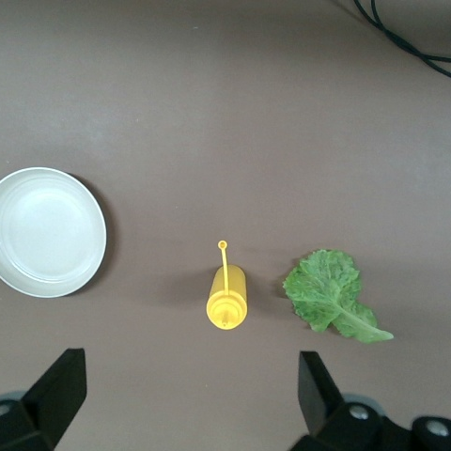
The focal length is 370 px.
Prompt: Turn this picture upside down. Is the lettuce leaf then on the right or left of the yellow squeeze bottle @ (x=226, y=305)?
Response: Left.

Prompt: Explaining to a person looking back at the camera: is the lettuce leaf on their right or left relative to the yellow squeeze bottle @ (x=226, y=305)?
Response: Left.

